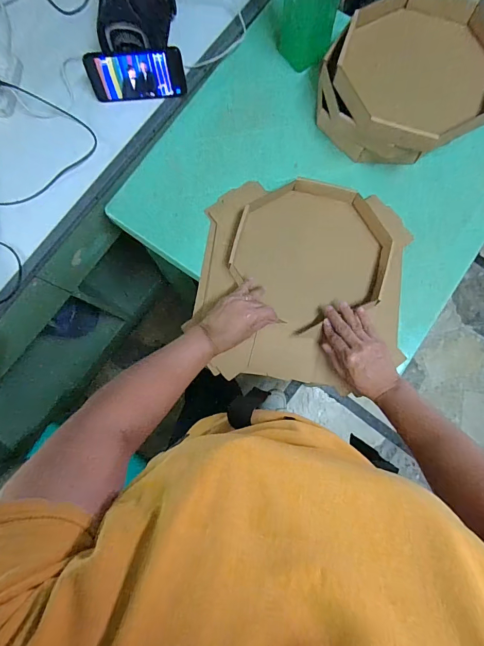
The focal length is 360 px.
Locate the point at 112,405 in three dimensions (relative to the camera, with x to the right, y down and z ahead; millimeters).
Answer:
(-126, 80, 347)

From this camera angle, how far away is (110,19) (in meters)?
0.592

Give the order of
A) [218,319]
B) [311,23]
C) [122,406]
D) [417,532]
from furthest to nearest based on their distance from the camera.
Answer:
[311,23], [218,319], [122,406], [417,532]

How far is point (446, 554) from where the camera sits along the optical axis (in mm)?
204

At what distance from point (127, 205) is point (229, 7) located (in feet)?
1.425

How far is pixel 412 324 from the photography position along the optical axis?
61.1 centimetres

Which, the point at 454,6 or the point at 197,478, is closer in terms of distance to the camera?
the point at 197,478

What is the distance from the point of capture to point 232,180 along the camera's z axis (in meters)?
0.670

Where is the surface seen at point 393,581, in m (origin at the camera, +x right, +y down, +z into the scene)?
(0.080, 0.137, 0.190)

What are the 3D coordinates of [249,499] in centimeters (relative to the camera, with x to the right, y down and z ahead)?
(0.5, 10.6, 21.6)

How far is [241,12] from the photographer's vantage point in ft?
2.256

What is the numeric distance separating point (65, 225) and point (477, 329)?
4.488 ft

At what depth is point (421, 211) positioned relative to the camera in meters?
0.657

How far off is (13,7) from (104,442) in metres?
0.866

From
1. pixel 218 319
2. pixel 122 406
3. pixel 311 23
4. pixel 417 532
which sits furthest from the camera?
pixel 311 23

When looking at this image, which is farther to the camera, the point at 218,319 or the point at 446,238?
the point at 446,238

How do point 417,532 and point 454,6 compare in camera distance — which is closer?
point 417,532

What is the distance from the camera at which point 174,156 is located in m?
0.673

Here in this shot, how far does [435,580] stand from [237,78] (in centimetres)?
79.5

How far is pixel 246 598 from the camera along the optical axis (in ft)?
0.563

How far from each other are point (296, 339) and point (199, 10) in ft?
2.137

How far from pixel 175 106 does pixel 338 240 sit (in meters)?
0.395

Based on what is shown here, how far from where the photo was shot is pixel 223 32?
27.06 inches
